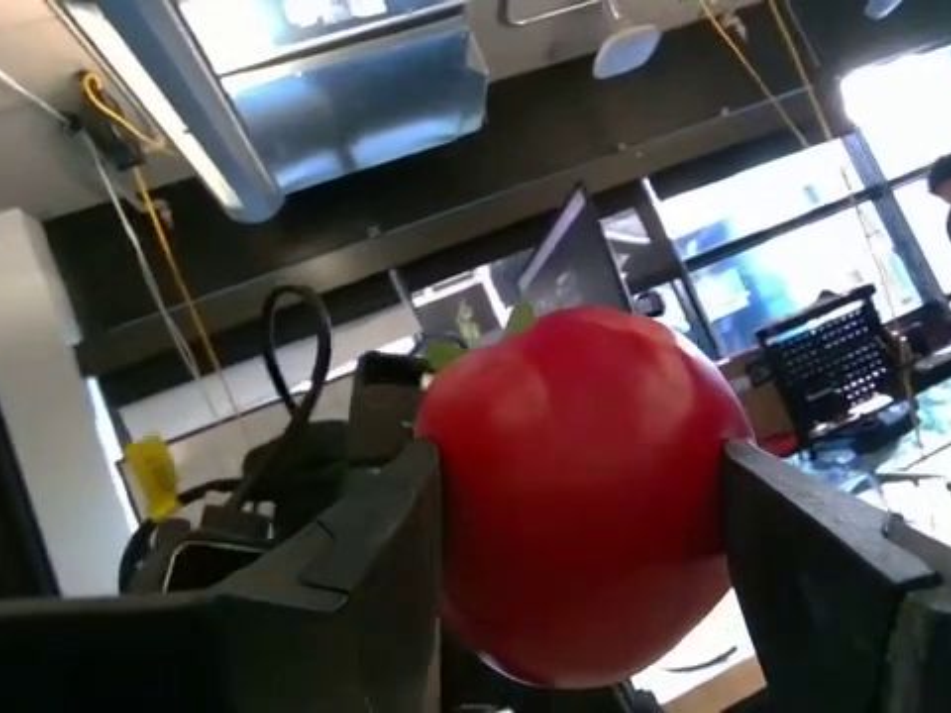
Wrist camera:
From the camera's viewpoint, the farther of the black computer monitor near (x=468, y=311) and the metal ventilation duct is the black computer monitor.
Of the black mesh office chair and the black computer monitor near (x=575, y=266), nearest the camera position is the black computer monitor.
